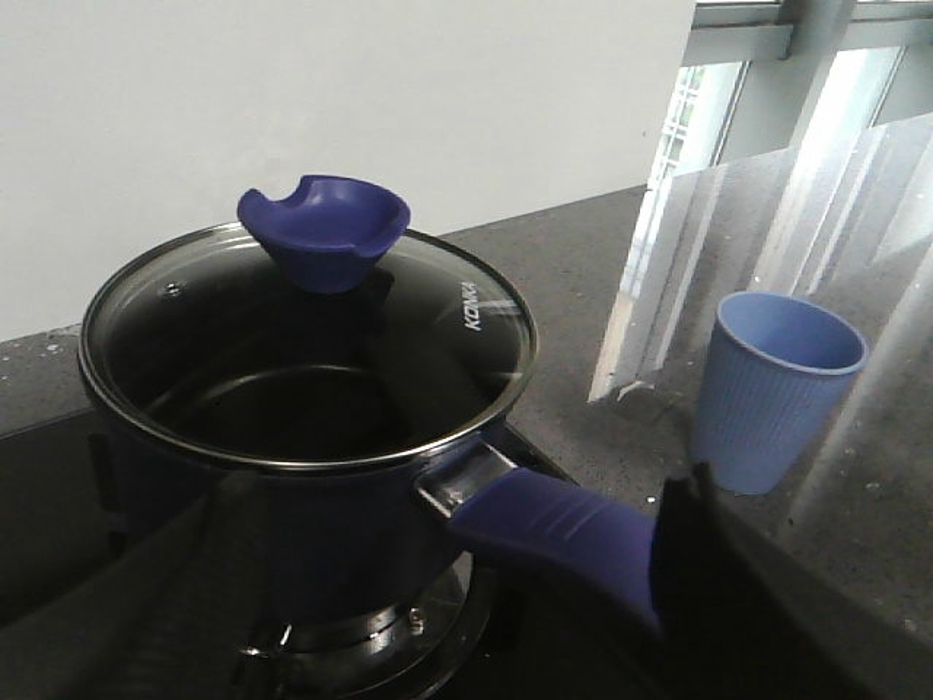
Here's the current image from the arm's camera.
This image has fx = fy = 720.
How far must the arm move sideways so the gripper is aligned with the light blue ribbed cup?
7 inches right

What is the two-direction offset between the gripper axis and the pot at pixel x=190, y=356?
4 inches left, 1 inch down

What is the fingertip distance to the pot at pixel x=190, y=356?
around 7 inches

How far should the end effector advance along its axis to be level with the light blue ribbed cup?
around 10 inches

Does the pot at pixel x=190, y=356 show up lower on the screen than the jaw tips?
no

